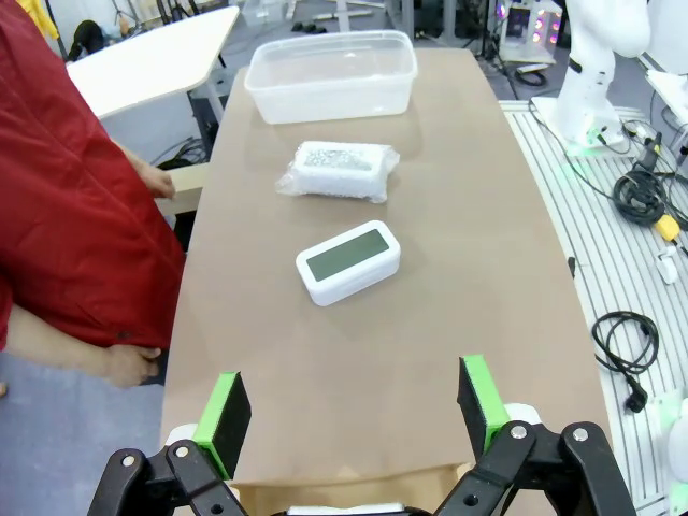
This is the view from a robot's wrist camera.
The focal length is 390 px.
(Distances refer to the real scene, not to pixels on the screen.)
As the crow flies, the spot at (204, 135) to the spot at (442, 147) is 146.3 cm.
The range from the camera to the spot at (161, 122) is 235.5 cm.
As the crow flies, the spot at (176, 160) to the spot at (208, 199) is 164.4 cm.
The depth of the spot at (204, 135) minus the depth of the spot at (85, 125) comes out to 127.1 cm.
The spot at (601, 393) is at a depth of 42.8 cm.
Compared with the spot at (208, 199), the spot at (176, 160) is farther from the lens by 139.1 cm.
